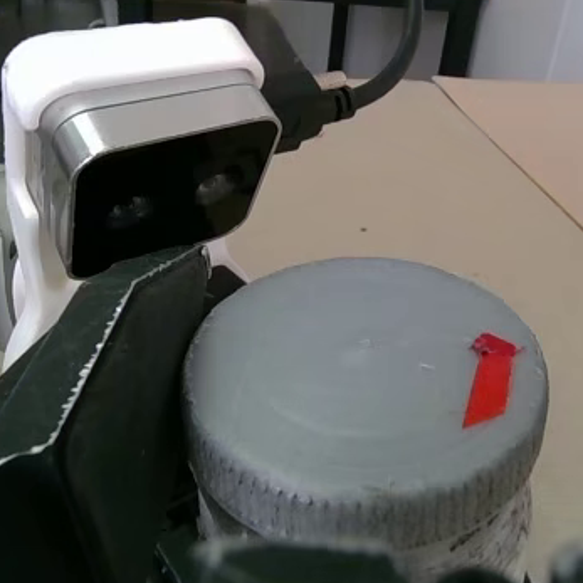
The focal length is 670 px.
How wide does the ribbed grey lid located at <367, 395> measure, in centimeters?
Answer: 4.3 centimetres
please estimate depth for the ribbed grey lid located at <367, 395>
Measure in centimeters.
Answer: 7.5 centimetres
